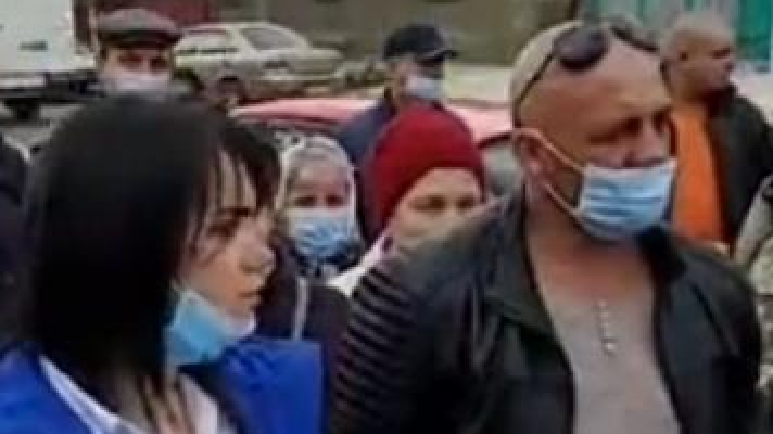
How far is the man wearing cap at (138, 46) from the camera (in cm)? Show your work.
Edge pixels: (138, 7), (138, 92)
Actual size ≈ 28.6 cm
Apparent size = 92 − 7 = 85 px
Focal length ≈ 2130 px
Depth = focal length × actual size / apparent size = 2130 × 28.6 / 85 = 716.7 cm
